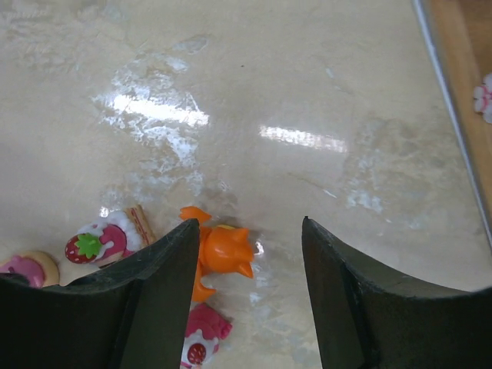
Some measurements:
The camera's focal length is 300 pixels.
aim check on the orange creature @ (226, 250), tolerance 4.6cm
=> No.
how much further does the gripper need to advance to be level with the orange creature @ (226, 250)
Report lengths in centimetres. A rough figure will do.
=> 3
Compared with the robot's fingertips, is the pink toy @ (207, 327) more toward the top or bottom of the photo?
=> Bottom.
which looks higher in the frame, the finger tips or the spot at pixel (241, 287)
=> The finger tips.
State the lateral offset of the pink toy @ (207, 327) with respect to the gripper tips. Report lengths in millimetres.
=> 33 left
